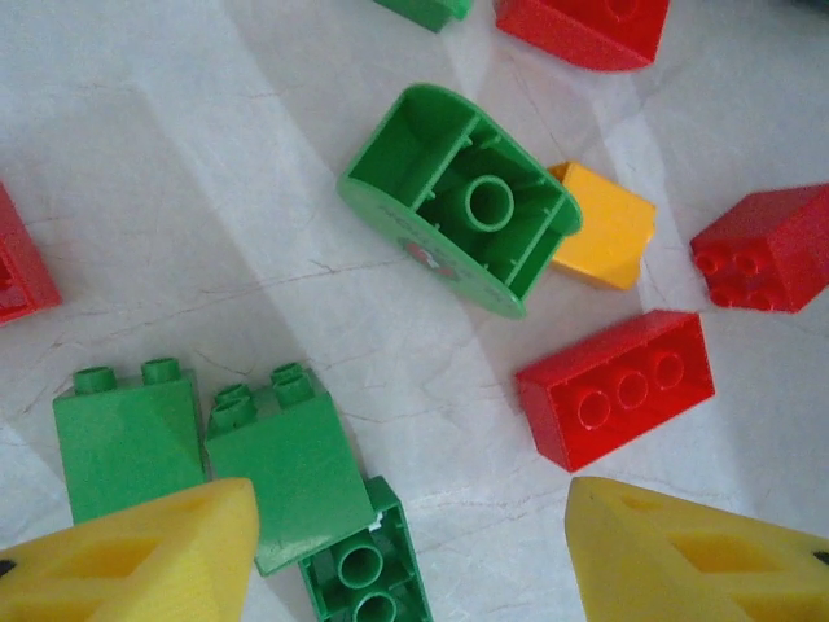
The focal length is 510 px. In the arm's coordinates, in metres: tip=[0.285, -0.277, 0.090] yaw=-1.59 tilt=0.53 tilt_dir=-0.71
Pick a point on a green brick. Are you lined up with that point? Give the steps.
Green brick: pixel (127, 433)
Going straight down, the gripper lands at: (359, 447)
Offset right in the image ≈ -0.055 m
Offset up in the image ≈ 0.003 m
Image right, in the arm's axes = (cos(yaw), sin(yaw)) = (cos(-1.59), sin(-1.59)) = (-0.019, -1.000)
Image up, in the arm's axes = (-sin(yaw), cos(yaw)) = (1.000, -0.019)
Move = offset right × image right + offset up × image up = -0.055 × (-0.019, -1.000) + 0.003 × (1.000, -0.019) = (0.004, 0.055) m
New position = tip + move = (0.285, -0.277) + (0.004, 0.055) = (0.289, -0.222) m
Distance to move = √(0.004² + 0.055²) = 0.055 m
Lined up (within 0.02 m)? 0.055 ≥ 0.02, so no
